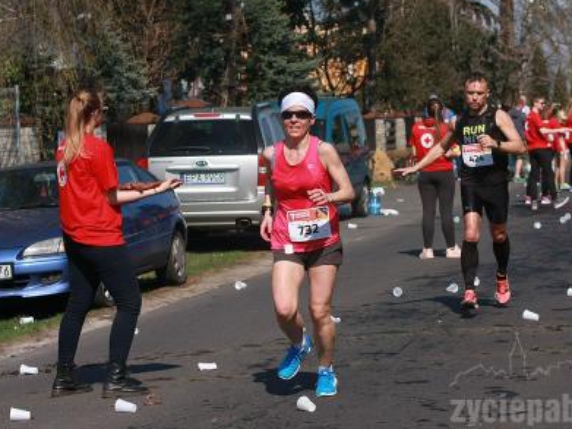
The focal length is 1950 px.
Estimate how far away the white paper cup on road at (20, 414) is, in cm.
1134.1
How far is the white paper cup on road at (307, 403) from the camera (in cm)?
1095.9
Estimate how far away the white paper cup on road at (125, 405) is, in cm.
1140.6
